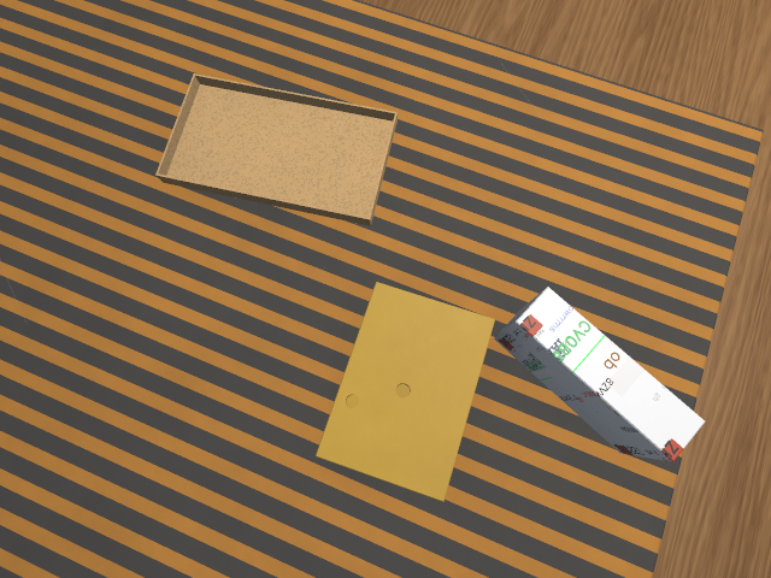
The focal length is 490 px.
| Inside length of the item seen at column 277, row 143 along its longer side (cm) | 18 |
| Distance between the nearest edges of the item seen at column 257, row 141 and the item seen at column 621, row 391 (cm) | 14 |
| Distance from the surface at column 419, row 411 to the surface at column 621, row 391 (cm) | 13 |
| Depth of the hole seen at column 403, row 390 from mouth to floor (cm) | 1 |
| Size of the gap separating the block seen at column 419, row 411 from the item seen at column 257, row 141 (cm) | 6 |
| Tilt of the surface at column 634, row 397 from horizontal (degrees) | 0 |
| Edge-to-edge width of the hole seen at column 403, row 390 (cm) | 1 |
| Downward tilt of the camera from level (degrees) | 76 |
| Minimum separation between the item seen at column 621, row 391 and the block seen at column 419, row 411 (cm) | 1 |
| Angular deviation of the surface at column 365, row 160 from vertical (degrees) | 90 |
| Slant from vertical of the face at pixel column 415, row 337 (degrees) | 90 |
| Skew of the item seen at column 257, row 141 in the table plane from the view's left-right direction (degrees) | 13 |
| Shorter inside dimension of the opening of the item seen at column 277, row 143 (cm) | 10 |
